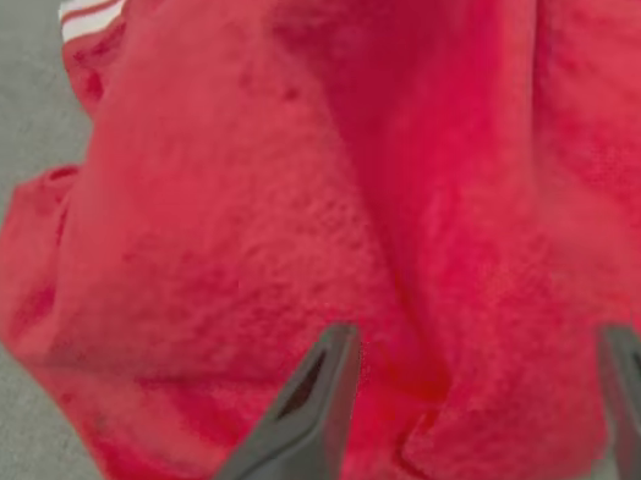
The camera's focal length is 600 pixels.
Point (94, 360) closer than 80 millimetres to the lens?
No
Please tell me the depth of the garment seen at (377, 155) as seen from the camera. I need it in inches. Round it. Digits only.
6
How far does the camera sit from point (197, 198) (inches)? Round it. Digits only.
5
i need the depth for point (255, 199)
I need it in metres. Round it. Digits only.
0.13
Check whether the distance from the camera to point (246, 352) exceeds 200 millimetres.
No
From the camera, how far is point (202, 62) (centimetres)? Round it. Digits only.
14
